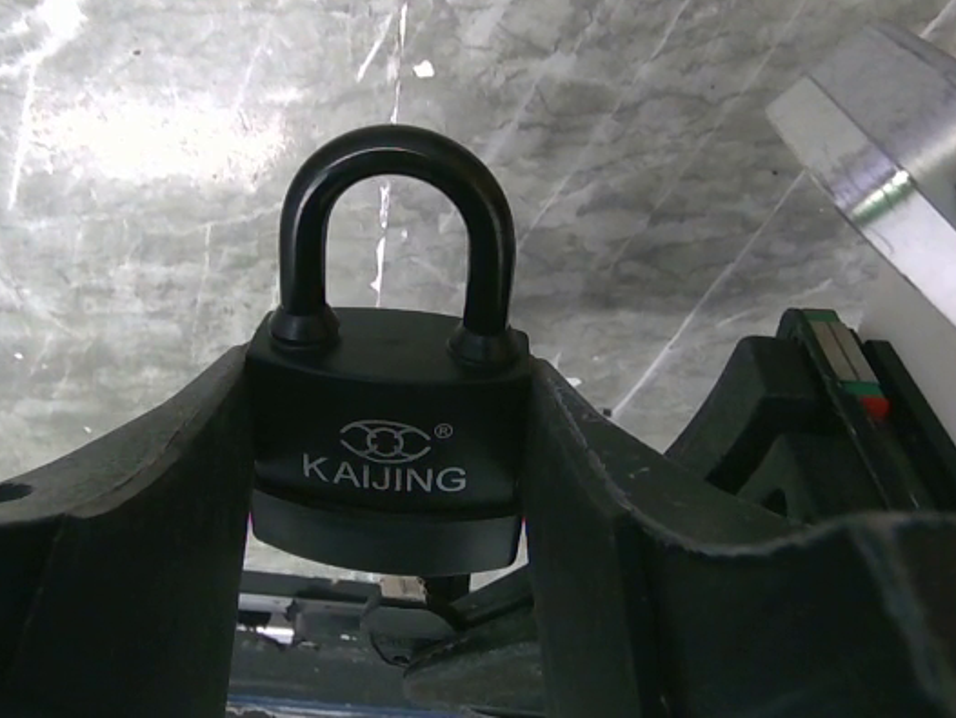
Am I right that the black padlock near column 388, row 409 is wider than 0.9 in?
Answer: yes
